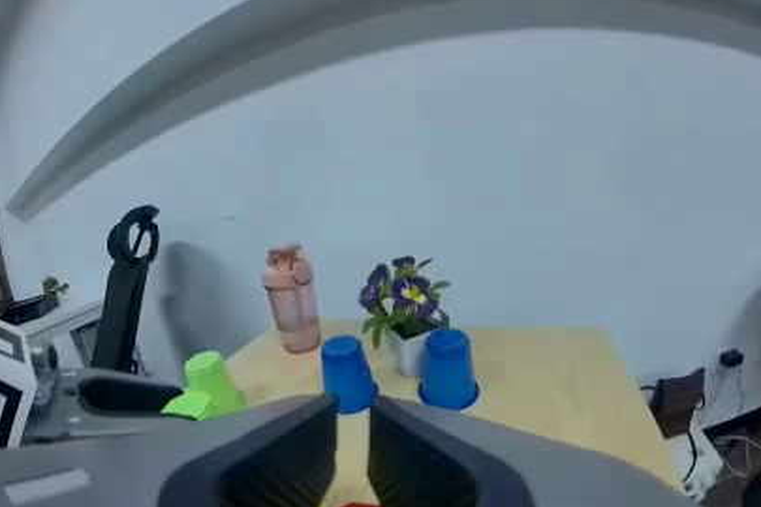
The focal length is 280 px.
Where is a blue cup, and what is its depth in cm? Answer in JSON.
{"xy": [344, 361], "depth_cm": 30.7}
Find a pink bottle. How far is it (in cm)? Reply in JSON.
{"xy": [290, 275], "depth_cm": 41.4}
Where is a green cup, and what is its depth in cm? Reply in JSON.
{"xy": [207, 376], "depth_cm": 30.8}
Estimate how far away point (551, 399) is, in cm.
26.5
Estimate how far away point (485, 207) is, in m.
0.612
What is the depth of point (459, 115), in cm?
57.7
